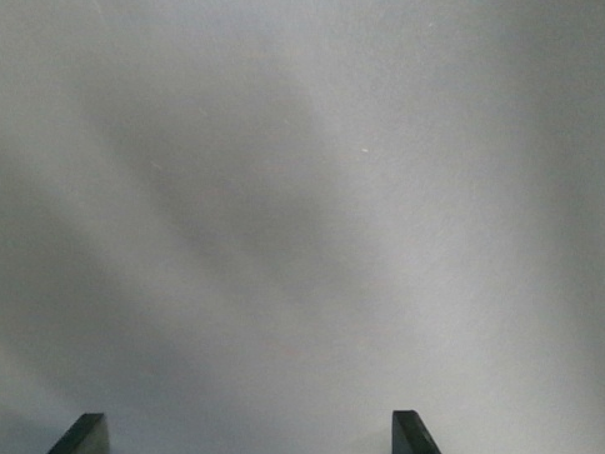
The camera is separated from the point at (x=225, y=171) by 31.7 cm.
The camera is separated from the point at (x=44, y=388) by 39.3 cm.
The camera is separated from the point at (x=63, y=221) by 32.6 cm.
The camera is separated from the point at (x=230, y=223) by 33.4 cm.
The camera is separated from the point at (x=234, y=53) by 28.5 cm.
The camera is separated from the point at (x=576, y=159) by 32.8 cm.
